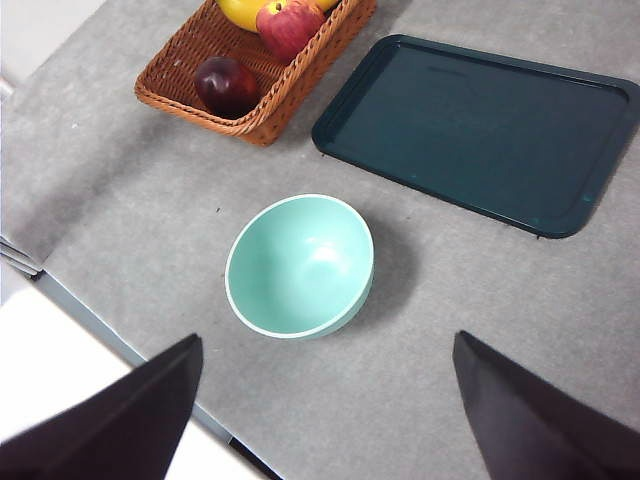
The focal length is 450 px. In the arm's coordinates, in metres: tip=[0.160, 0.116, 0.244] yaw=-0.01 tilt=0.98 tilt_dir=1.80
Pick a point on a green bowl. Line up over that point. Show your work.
Green bowl: pixel (298, 277)
Spot straight below the gripper: (439, 453)
Offset right in the picture ~ -0.101 m
Offset up in the picture ~ 0.140 m
Picture right, in the arm's axes = (cos(yaw), sin(yaw)) = (cos(-0.01), sin(-0.01)) = (1.000, -0.010)
Picture up, in the arm's axes = (-sin(yaw), cos(yaw)) = (0.010, 1.000)
Move = offset right * picture right + offset up * picture up = -0.101 * (1.000, -0.010) + 0.140 * (0.010, 1.000) = (-0.100, 0.141) m
New position = tip + move = (0.160, 0.116) + (-0.100, 0.141) = (0.060, 0.257) m
Length of the move = sqrt((-0.100)**2 + 0.141**2) = 0.173 m
Lined up before the move (within 0.02 m)? 0.173 >= 0.02, so no
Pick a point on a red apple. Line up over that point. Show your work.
Red apple: pixel (285, 22)
Spot straight below the gripper: (439, 453)
Offset right in the picture ~ -0.093 m
Offset up in the picture ~ 0.391 m
Picture right, in the arm's axes = (cos(yaw), sin(yaw)) = (cos(-0.01), sin(-0.01)) = (1.000, -0.010)
Picture up, in the arm's axes = (-sin(yaw), cos(yaw)) = (0.010, 1.000)
Move = offset right * picture right + offset up * picture up = -0.093 * (1.000, -0.010) + 0.391 * (0.010, 1.000) = (-0.089, 0.392) m
New position = tip + move = (0.160, 0.116) + (-0.089, 0.392) = (0.071, 0.508) m
Length of the move = sqrt((-0.089)**2 + 0.392**2) = 0.402 m
Lined up before the move (within 0.02 m)? 0.402 >= 0.02, so no
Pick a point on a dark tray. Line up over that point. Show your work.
Dark tray: pixel (514, 140)
Spot straight below the gripper: (439, 453)
Offset right in the picture ~ 0.097 m
Offset up in the picture ~ 0.242 m
Picture right, in the arm's axes = (cos(yaw), sin(yaw)) = (cos(-0.01), sin(-0.01)) = (1.000, -0.010)
Picture up, in the arm's axes = (-sin(yaw), cos(yaw)) = (0.010, 1.000)
Move = offset right * picture right + offset up * picture up = 0.097 * (1.000, -0.010) + 0.242 * (0.010, 1.000) = (0.099, 0.241) m
New position = tip + move = (0.160, 0.116) + (0.099, 0.241) = (0.259, 0.357) m
Length of the move = sqrt(0.099**2 + 0.241**2) = 0.261 m
Lined up before the move (within 0.02 m)? 0.261 >= 0.02, so no
